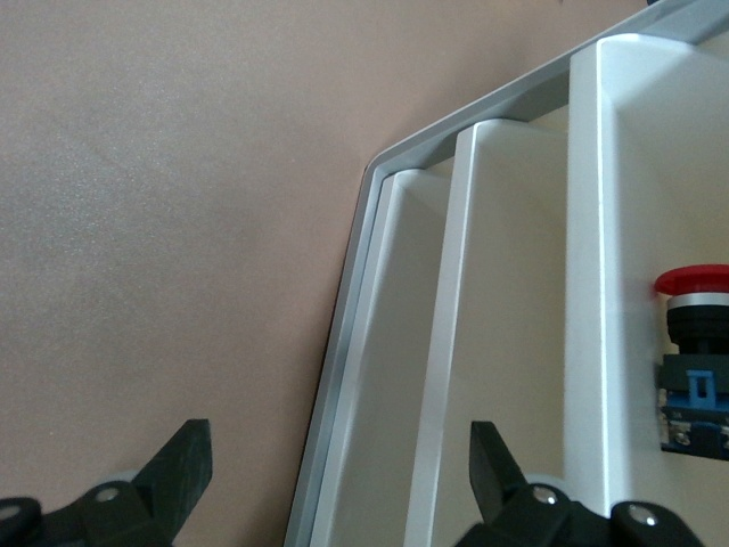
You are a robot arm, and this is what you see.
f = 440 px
L/R of the red-capped button @ [696, 341] w.r.t. gripper = right
